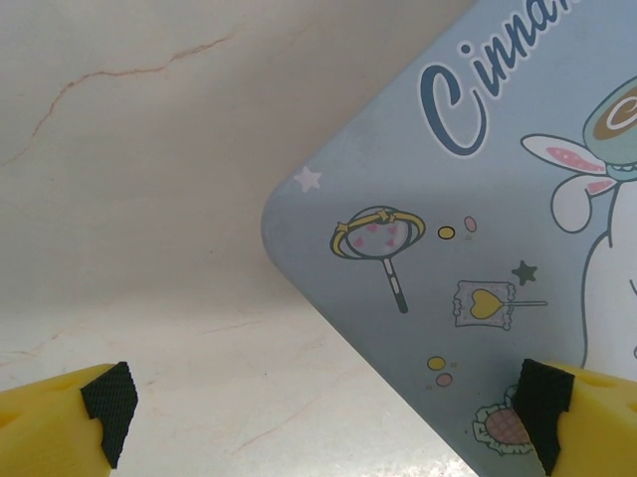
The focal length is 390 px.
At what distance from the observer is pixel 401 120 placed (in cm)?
9.2

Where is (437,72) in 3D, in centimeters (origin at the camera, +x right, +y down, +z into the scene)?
(2.8, -4.0, 9.4)

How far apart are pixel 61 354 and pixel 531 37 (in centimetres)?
19.5

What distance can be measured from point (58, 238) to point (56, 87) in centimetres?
6.4

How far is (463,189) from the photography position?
0.303 feet

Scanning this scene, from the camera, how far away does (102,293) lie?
15.9 cm

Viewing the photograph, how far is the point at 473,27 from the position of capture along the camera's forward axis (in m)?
0.095

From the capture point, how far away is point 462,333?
0.088m

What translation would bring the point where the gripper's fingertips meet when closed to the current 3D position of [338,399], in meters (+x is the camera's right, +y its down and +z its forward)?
(0.006, 0.033, 0.068)

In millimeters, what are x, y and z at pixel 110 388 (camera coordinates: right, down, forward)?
(-46, 34, 86)

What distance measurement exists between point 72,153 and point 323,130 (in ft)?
0.349

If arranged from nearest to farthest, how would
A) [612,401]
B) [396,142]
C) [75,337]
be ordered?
[612,401]
[396,142]
[75,337]

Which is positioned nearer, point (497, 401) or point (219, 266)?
point (497, 401)

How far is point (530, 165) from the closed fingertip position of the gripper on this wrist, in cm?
7.2

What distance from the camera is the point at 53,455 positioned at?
0.225 ft

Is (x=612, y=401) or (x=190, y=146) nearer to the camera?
(x=612, y=401)

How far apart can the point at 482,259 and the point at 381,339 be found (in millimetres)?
30

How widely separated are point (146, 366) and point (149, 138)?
0.095 meters

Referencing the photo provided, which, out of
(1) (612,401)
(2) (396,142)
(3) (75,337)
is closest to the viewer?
(1) (612,401)

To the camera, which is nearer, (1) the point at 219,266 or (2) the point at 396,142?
(2) the point at 396,142

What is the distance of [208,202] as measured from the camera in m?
0.164

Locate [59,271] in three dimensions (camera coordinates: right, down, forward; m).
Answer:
(-0.107, 0.015, 0.159)

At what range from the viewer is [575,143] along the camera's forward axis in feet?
0.310

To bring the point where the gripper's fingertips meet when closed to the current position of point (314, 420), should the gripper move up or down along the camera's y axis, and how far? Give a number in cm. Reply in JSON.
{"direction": "down", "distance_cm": 4.1}

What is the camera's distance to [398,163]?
9.2 centimetres

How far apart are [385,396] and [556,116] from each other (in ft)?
0.397

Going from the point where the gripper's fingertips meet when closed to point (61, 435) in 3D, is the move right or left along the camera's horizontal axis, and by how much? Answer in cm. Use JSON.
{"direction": "left", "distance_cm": 4.9}
